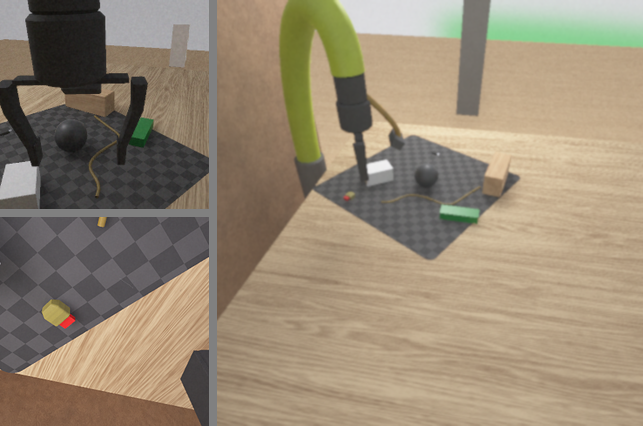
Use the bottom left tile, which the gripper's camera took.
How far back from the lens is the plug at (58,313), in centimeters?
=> 18.5 cm.
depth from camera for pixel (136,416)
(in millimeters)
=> 548 mm.
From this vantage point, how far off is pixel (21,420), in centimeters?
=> 41.2 cm.
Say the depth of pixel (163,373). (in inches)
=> 11.3 in.
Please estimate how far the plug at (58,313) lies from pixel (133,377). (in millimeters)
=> 151 mm.
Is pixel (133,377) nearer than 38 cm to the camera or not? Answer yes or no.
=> Yes.
